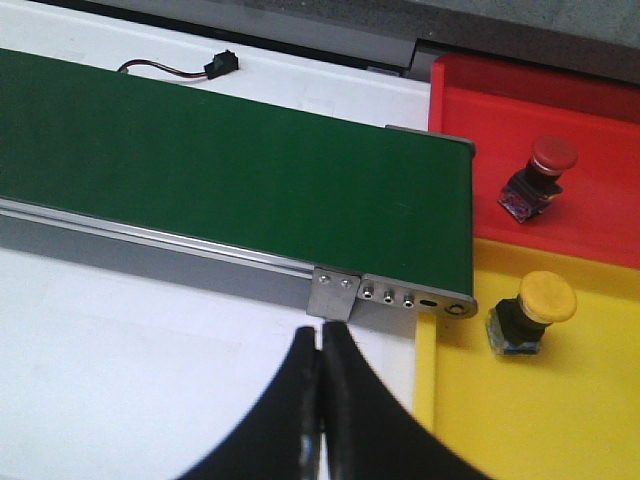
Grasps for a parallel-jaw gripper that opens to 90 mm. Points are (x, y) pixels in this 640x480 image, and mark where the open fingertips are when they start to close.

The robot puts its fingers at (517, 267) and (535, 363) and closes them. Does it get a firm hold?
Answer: Yes

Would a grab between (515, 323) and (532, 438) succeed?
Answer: No

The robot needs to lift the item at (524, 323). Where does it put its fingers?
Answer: [[497, 284], [567, 344]]

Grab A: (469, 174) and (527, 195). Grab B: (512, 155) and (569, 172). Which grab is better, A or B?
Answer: B

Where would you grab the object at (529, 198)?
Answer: [[508, 157], [572, 191]]

